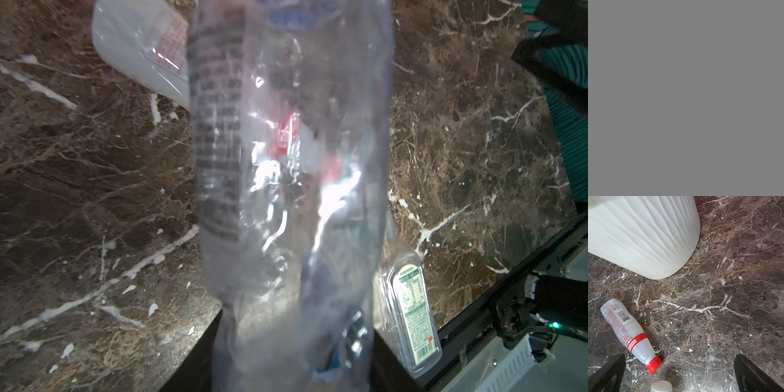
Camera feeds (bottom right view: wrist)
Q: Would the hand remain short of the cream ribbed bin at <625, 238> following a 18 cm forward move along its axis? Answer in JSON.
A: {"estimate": false}
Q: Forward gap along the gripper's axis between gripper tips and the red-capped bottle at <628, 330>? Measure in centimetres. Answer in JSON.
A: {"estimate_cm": 12.4}
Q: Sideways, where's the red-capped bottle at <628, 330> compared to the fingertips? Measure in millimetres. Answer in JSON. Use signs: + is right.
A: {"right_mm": -112}
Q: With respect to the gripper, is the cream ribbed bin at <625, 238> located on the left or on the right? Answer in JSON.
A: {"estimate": "left"}
